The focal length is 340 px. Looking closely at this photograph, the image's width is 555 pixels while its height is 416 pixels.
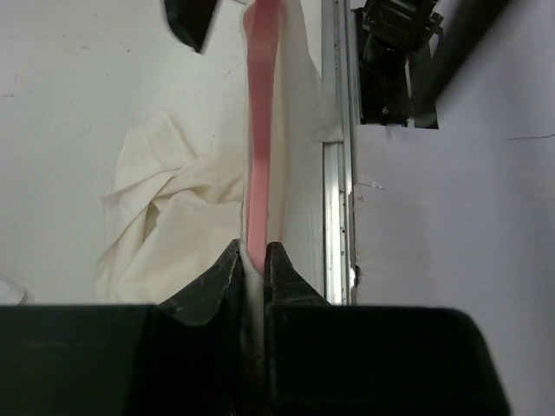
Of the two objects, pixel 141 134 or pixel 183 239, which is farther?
pixel 141 134

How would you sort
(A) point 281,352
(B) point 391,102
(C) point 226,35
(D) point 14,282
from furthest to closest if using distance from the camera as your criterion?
(C) point 226,35, (B) point 391,102, (D) point 14,282, (A) point 281,352

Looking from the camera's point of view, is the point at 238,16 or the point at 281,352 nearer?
the point at 281,352

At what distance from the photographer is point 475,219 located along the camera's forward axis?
1.499ft

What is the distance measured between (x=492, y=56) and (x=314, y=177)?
35.3cm

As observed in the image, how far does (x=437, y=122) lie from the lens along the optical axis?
500 millimetres

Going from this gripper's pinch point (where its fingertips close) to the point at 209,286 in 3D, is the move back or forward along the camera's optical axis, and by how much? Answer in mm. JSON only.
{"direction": "back", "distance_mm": 55}

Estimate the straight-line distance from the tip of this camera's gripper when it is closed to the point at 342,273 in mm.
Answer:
313

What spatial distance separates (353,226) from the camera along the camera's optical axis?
0.455 metres

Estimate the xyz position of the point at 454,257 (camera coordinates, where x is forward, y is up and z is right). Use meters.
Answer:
(0.443, -0.061, 0.241)

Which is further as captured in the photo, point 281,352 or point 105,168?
point 105,168

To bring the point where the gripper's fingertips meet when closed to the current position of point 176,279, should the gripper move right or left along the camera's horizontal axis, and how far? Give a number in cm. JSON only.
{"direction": "left", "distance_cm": 11.5}

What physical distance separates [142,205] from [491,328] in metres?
0.475

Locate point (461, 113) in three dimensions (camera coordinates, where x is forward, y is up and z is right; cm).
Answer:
(50.3, 14.5, 28.4)

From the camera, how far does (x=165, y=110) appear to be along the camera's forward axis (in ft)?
1.632

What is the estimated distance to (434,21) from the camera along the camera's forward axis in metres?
0.392

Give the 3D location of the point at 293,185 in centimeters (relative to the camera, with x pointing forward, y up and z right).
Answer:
(46.8, 3.5, 3.1)

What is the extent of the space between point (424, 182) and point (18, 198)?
559 millimetres

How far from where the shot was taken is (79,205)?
459 millimetres

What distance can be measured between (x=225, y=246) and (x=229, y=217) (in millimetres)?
40

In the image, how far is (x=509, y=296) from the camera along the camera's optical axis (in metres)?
0.430

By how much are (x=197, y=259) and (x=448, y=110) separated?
42.5cm

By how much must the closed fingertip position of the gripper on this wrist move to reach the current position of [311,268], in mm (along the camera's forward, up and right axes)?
(289, -57, 58)

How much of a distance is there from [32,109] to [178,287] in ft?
1.139

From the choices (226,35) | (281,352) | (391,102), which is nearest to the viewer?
(281,352)

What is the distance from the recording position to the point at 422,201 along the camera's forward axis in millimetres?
463

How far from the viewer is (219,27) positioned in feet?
1.763
